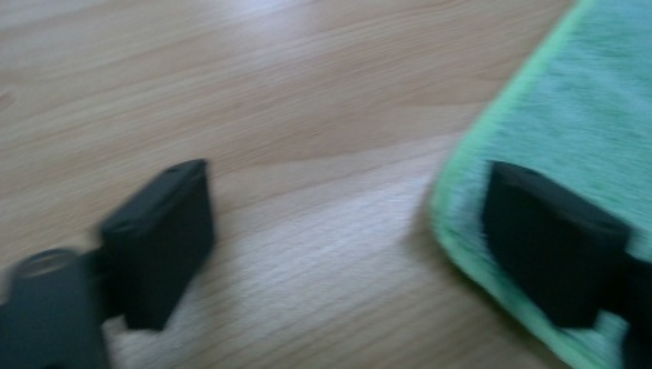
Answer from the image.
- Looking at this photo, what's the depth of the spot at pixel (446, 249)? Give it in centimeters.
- 9.8 centimeters
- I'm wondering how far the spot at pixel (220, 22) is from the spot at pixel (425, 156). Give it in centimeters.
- 10.0 centimeters
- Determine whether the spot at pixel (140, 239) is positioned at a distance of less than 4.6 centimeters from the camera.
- No
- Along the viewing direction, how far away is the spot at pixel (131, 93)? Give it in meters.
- 0.122 meters
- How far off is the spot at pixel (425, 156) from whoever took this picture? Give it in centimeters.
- 11.3 centimeters
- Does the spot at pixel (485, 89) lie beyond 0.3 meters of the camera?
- No
